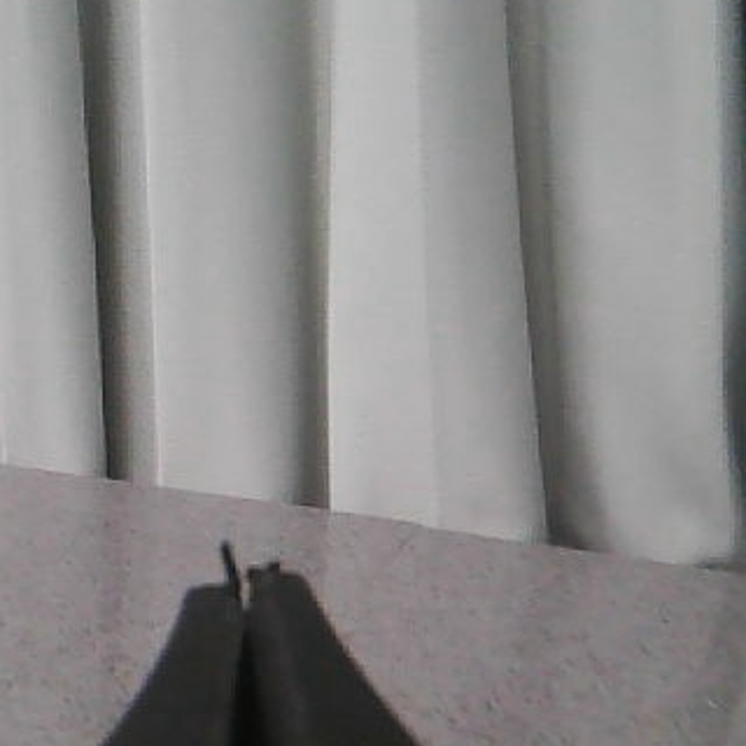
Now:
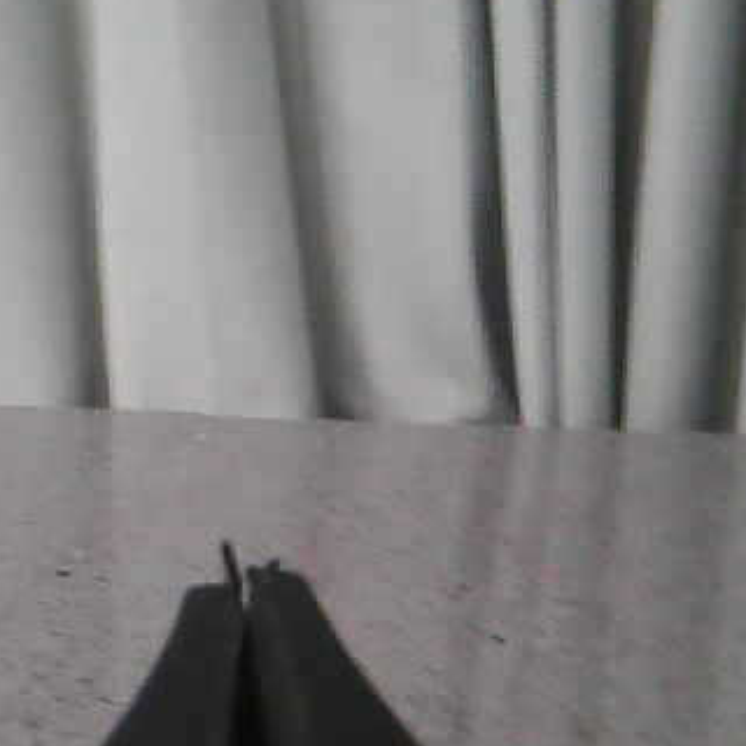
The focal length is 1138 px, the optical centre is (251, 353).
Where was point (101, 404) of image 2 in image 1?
[320, 504]
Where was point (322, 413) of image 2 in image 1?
[554, 539]
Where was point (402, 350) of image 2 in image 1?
[639, 478]
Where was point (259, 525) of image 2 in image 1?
[488, 668]
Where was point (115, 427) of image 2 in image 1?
[334, 532]
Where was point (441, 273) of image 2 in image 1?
[690, 403]
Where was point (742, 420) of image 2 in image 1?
out of view
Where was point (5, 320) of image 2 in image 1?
[232, 411]
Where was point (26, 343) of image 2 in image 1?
[250, 436]
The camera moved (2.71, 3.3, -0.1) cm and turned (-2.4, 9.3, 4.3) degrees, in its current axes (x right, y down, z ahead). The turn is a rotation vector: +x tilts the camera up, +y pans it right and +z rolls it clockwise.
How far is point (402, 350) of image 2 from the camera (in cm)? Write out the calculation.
Same point in image 1: (639, 478)
Lens distortion: small
Without the rotation = (639, 478) rotated by (2.4, -9.3, -4.3) degrees = (447, 404)
Disparity in y = 404 - 350 = 54 px
Pixels from centre = 404 - 353 = 51 px
Depth = (focal length * move down - pixels from centre * move ahead) / disparity = (1138 * 3.3 - 51 * (-0.1)) / 54 = (3755.4 - (-5.1)) / 54 = 3760.5 / 54 = 69.6 cm
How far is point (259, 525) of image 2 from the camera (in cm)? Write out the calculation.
Same point in image 1: (488, 668)
Lens distortion: small
Without the rotation = (488, 668) rotated by (2.4, -9.3, -4.3) degrees = (319, 600)
Disparity in y = 600 - 525 = 75 px
Pixels from centre = 600 - 353 = 247 px
Depth = (focal length * move down - pixels from centre * move ahead) / disparity = (1138 * 3.3 - 247 * (-0.1)) / 75 = (3755.4 - (-24.7)) / 75 = 3780.1 / 75 = 50.4 cm
